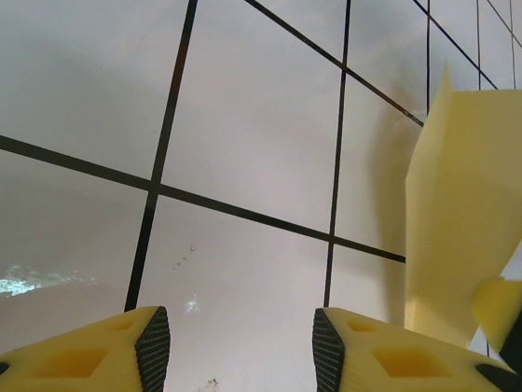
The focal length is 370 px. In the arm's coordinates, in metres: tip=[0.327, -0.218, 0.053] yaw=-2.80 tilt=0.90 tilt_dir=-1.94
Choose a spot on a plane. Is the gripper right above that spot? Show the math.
Plane: pixel (466, 216)
Spot straight below the gripper: (159, 305)
Gap right in the image: about 0.157 m
Gap up in the image: about 0.036 m
Image right, in the arm's axes = (cos(yaw), sin(yaw)) = (cos(-2.80), sin(-2.80)) = (-0.942, -0.335)
Image up, in the arm's axes = (-sin(yaw), cos(yaw)) = (0.335, -0.942)
Move = gap right * image right + gap up * image up = 0.157 * (-0.942, -0.335) + 0.036 * (0.335, -0.942) = (-0.136, -0.087) m
Target = tip + move = (0.327, -0.218) + (-0.136, -0.087) = (0.191, -0.305) m
Distance to move = sqrt((-0.136)^2 + (-0.087)^2) = 0.161 m
Lined up (within 0.02 m)? 0.161 >= 0.02, so no
